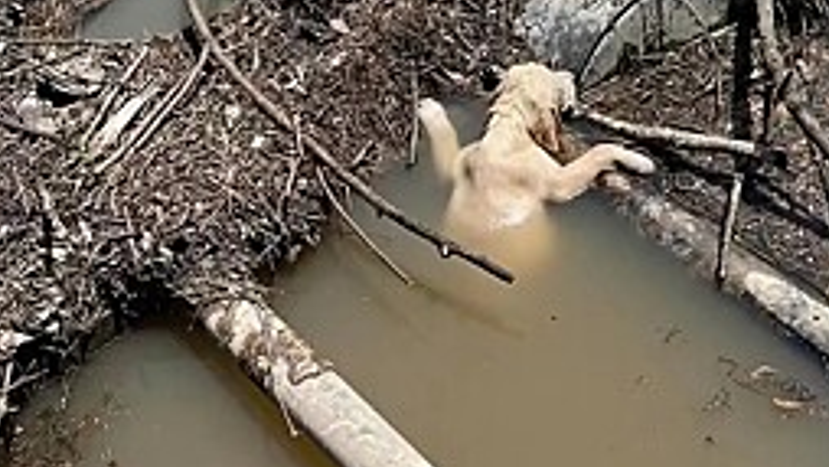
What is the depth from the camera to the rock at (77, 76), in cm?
521.9
